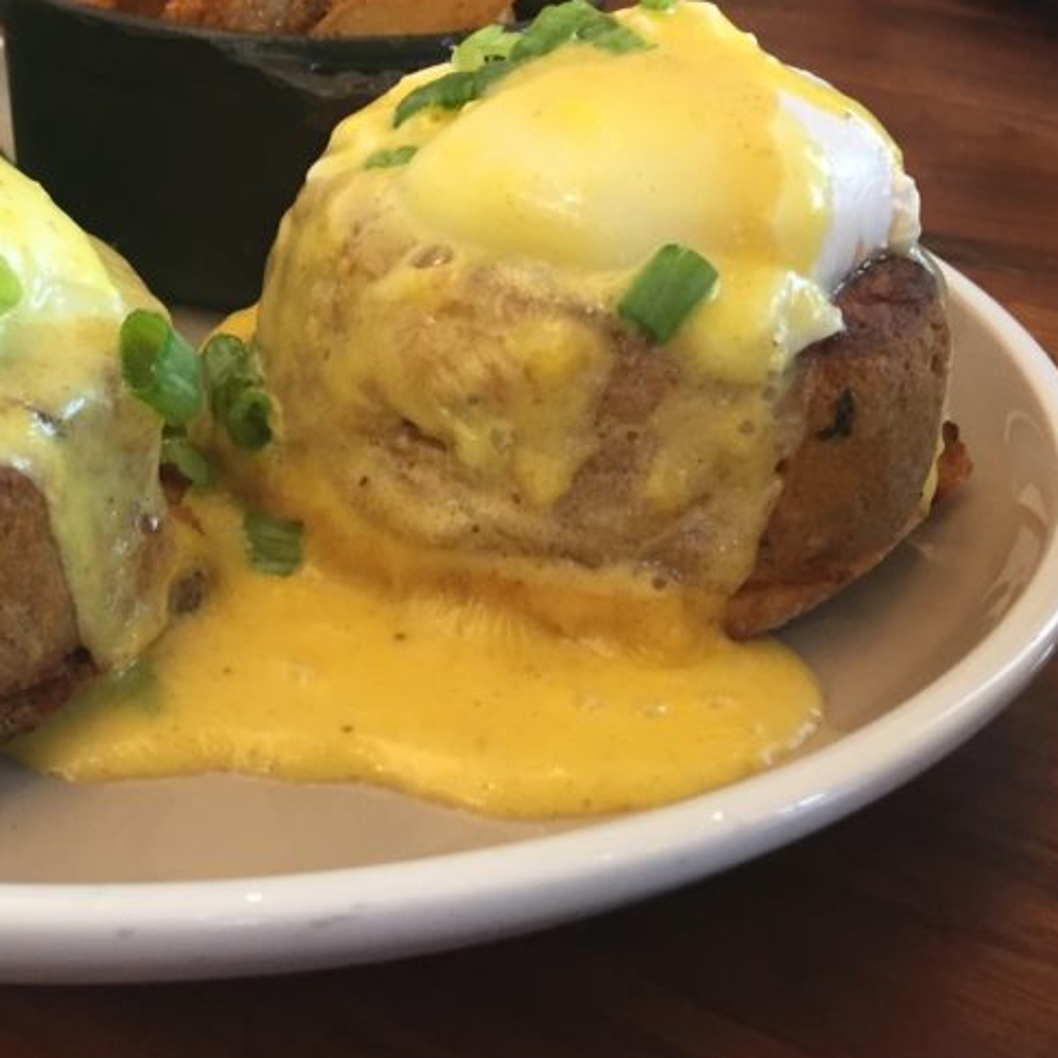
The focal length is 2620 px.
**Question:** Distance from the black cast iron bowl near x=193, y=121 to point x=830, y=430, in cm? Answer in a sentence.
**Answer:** distance from point x=830, y=430 to the black cast iron bowl near x=193, y=121 is roughly 12.3 cm

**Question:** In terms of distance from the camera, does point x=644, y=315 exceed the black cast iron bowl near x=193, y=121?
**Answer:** no

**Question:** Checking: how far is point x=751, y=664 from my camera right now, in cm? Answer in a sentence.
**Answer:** The depth of point x=751, y=664 is 32.0 cm.

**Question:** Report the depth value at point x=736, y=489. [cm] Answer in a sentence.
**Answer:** Point x=736, y=489 sits 32.2 cm from the camera.

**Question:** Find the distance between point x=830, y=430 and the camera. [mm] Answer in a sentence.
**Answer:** From the lens, point x=830, y=430 is about 323 mm away.

